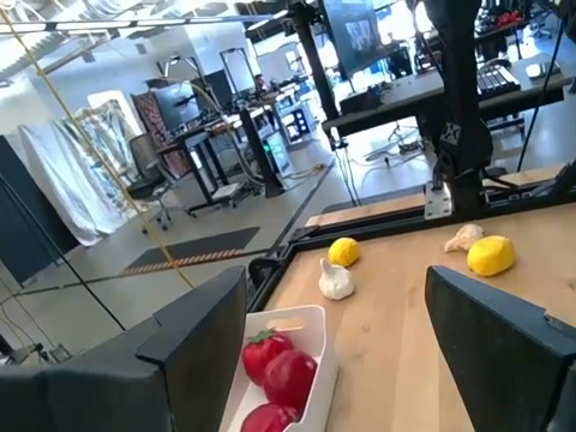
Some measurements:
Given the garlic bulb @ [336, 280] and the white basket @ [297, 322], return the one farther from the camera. Looks like the garlic bulb.
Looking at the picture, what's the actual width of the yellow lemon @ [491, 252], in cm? Roughly 6.3cm.
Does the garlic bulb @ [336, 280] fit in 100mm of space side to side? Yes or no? Yes.
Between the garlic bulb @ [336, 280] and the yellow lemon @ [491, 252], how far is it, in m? Approximately 0.233m.
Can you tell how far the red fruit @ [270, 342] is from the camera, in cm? 48.9cm or so.
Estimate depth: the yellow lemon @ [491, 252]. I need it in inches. 21.1in from the camera.
